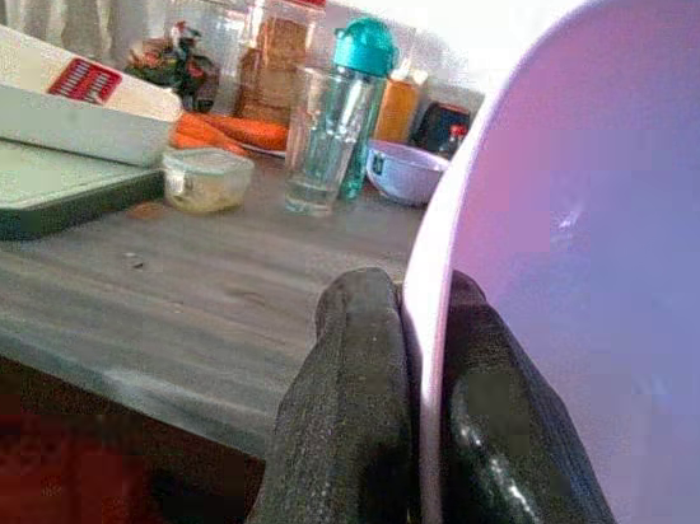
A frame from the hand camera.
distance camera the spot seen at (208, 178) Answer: 0.455 metres
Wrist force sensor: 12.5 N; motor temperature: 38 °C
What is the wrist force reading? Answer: The wrist force reading is 12.5 N.
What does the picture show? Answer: A gripper with dark fingers pinches the rim of a large purple object beside a grey counter holding a glass, a bottle, a small bowl, carrots and containers.
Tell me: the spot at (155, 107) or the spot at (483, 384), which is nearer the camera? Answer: the spot at (483, 384)
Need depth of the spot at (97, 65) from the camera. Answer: 0.520 metres
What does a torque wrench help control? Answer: How tightly a bolt is turned
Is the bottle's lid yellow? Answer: No, the bottle's lid is teal.
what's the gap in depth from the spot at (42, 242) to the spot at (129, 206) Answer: 0.096 metres
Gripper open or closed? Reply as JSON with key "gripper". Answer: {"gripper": "closed"}
